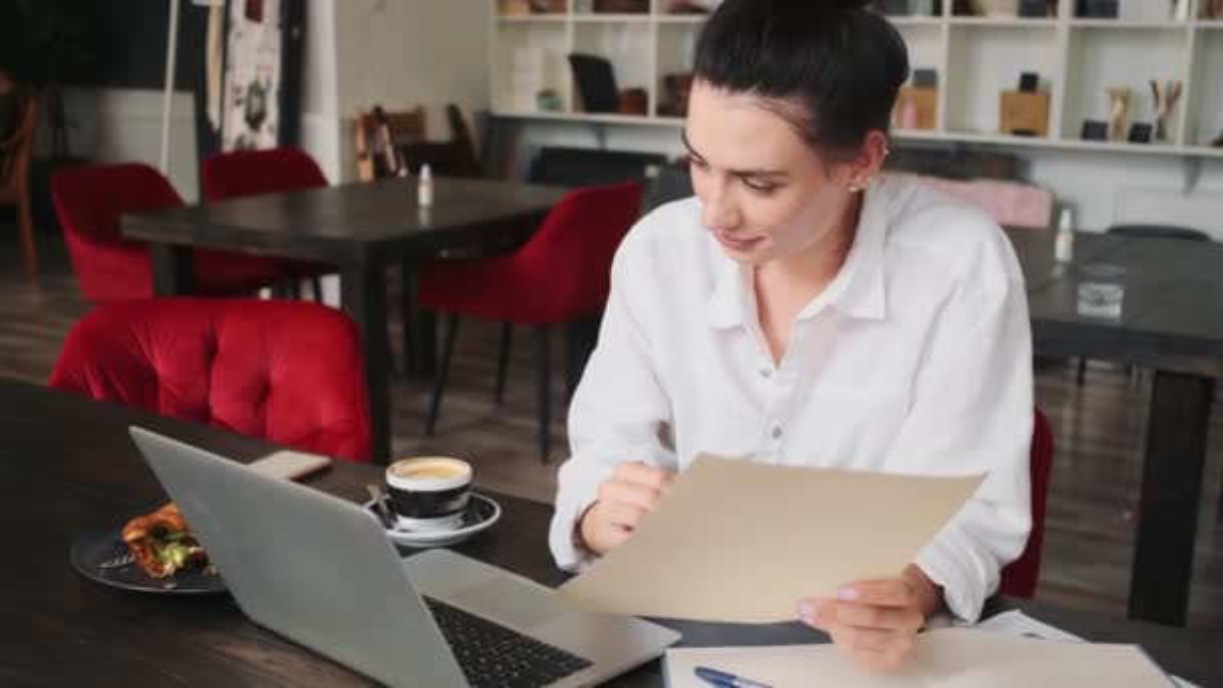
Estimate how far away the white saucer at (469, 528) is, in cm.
134.3
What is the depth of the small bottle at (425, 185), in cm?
422.3
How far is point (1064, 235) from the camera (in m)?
3.22
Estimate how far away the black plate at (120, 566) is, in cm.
126.3
